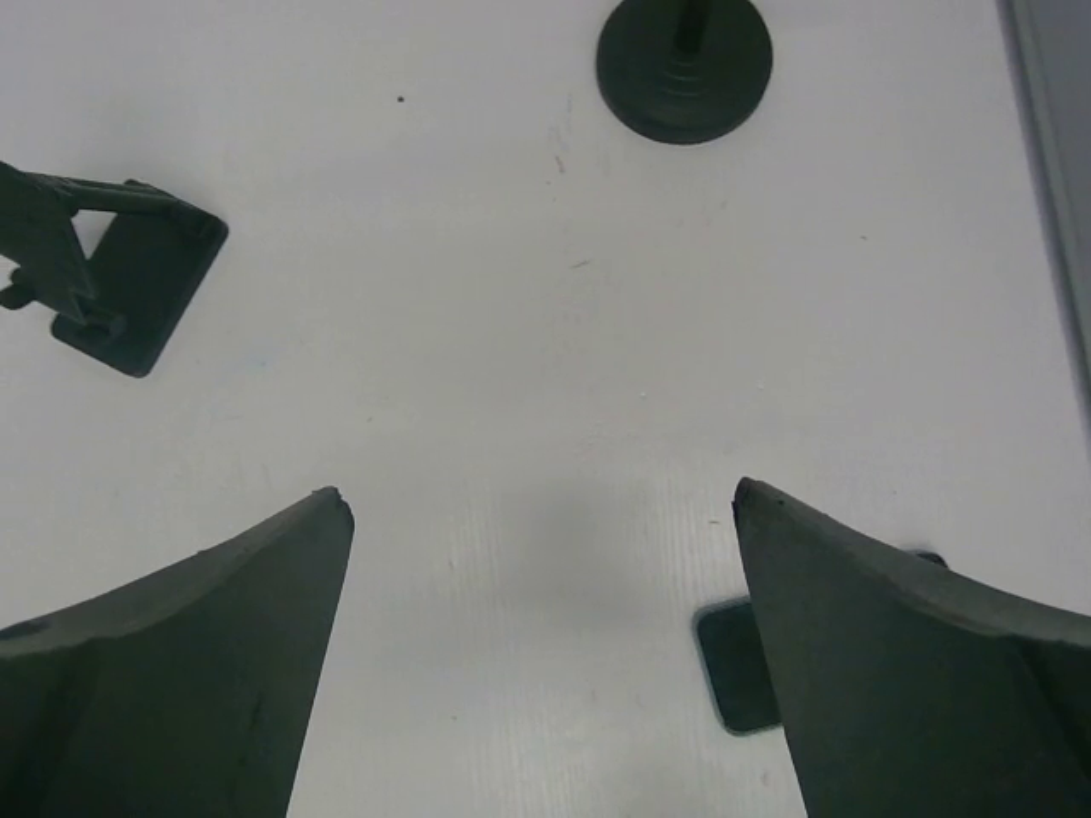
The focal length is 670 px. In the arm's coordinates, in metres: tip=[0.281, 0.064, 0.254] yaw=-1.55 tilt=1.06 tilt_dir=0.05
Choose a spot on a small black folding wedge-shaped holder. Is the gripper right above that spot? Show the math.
Small black folding wedge-shaped holder: pixel (120, 299)
Where the gripper would land: (568, 519)
Offset right in the picture: about -0.281 m
Offset up in the picture: about 0.137 m
Picture right, in the arm's axes = (cos(yaw), sin(yaw)) = (cos(-1.55), sin(-1.55)) = (0.021, -1.000)
Picture up, in the arm's axes = (-sin(yaw), cos(yaw)) = (1.000, 0.021)
Move = offset right * picture right + offset up * picture up = -0.281 * (0.021, -1.000) + 0.137 * (1.000, 0.021) = (0.131, 0.284) m
Target = tip + move = (0.281, 0.064) + (0.131, 0.284) = (0.412, 0.348) m
Length of the move = sqrt(0.131^2 + 0.284^2) = 0.313 m
Lined up (within 0.02 m)? 0.313 >= 0.02, so no
